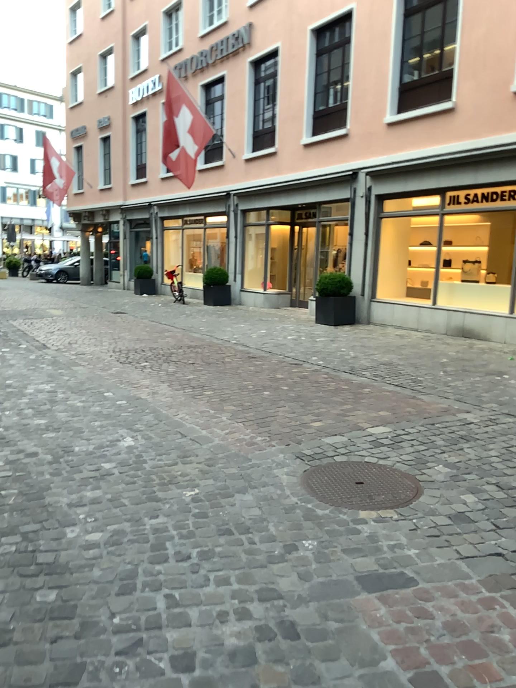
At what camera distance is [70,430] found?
4.30 metres

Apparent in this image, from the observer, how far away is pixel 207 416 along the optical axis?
15.8ft

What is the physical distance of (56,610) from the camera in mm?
2133

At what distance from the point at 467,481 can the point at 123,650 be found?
2.32m

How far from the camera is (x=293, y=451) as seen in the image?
4020 millimetres

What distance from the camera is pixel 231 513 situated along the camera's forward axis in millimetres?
3021

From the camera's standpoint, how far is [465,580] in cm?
242

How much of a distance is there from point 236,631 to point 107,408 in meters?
3.16

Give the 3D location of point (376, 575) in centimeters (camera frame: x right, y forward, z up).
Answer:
(51, 246, -103)

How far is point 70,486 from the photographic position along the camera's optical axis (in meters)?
3.27

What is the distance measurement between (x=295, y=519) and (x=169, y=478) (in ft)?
2.87

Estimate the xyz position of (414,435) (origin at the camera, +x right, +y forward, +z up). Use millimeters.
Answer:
(1197, 4348, -754)

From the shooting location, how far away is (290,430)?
177 inches

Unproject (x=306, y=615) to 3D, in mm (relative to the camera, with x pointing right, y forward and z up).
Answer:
(188, 2170, -1062)

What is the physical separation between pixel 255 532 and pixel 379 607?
2.56 feet

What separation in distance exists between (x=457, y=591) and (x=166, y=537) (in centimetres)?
131

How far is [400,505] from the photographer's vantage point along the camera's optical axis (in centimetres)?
315
